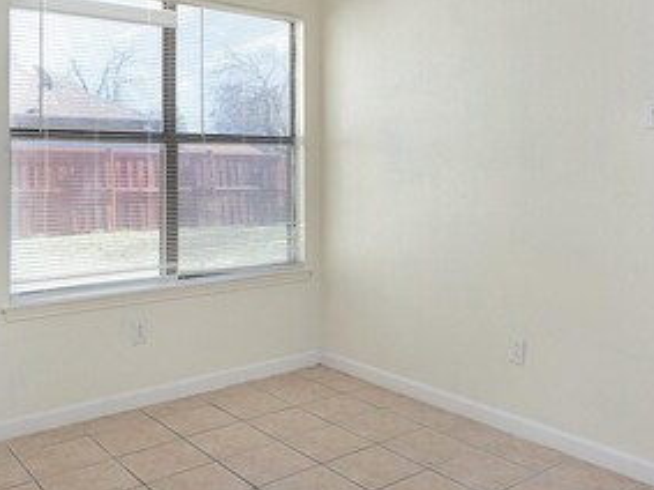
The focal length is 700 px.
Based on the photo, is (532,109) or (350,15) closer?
(532,109)

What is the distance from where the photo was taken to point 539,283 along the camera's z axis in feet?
10.2

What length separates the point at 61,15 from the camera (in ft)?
10.8

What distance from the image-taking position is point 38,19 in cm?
325

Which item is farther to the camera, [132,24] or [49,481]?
[132,24]

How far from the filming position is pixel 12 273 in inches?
131

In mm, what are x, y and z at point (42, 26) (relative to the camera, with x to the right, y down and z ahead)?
(-1328, -1034, 3267)

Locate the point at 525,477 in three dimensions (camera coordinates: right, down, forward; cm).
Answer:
(79, 91, 285)

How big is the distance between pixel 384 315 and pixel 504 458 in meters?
1.14

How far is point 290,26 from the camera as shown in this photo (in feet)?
13.6

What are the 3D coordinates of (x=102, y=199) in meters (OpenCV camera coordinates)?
(-1.11, -0.24, 3.55)

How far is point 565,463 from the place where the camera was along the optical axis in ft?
9.74

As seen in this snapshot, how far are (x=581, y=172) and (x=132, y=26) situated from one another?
2.30m

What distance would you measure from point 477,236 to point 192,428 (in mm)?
1623

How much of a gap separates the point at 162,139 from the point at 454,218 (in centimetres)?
157

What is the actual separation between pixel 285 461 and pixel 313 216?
165 cm

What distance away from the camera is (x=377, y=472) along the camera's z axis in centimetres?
292

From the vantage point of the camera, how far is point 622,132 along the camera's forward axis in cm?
272

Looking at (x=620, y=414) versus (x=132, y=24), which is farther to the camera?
(x=132, y=24)

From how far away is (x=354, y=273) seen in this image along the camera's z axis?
13.6 feet

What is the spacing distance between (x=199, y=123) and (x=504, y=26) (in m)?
1.70
